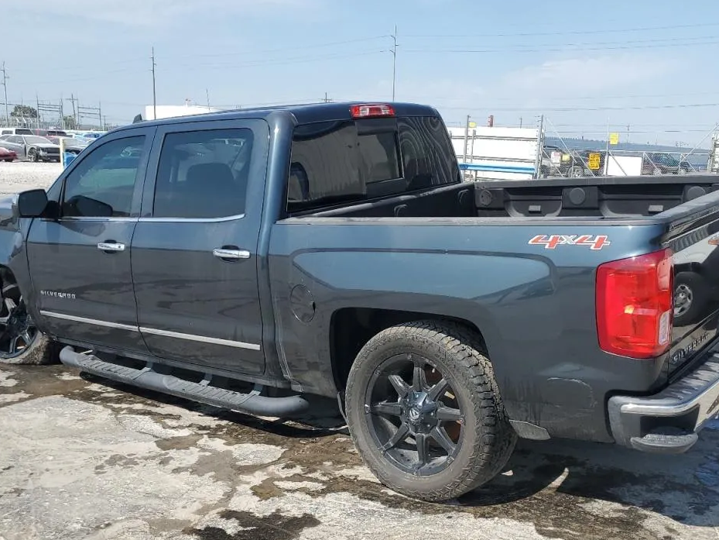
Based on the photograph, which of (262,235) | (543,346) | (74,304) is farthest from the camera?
(74,304)

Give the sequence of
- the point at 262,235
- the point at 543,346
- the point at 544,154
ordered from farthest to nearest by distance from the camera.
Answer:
the point at 544,154 > the point at 262,235 > the point at 543,346

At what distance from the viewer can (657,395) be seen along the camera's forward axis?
306 cm

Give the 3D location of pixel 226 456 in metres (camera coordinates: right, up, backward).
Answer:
(-0.74, -1.04, -4.35)

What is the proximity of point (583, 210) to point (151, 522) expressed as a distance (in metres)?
3.40

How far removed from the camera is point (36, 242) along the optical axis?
5494mm

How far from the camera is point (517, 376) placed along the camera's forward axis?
3286 mm

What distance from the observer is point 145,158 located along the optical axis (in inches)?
190

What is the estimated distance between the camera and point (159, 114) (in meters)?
44.4

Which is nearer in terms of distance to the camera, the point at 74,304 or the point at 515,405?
the point at 515,405

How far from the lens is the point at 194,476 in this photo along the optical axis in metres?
4.09

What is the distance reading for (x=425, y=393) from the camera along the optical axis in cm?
366

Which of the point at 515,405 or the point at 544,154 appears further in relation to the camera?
the point at 544,154

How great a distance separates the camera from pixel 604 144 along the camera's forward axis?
27892 millimetres

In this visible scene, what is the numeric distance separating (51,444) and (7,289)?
2038mm

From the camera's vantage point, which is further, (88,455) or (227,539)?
(88,455)

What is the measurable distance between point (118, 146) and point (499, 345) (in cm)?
295

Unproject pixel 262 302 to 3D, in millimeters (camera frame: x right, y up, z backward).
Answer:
(-507, -172, -4128)

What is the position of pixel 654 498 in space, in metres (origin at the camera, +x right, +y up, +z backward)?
(1.43, -1.11, -3.72)

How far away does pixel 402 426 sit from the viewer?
12.3 feet

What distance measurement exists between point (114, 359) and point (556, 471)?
314cm

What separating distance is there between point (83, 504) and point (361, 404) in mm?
1420

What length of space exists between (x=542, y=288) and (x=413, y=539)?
4.02 ft
